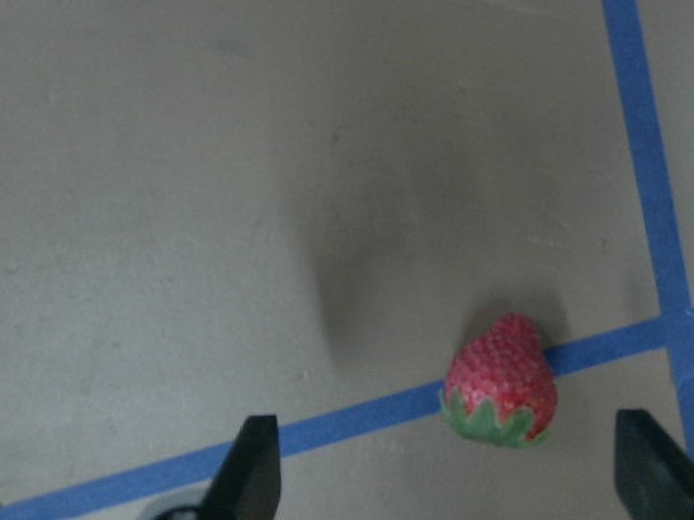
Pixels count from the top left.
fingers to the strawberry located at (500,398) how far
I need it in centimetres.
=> 2.0 cm.
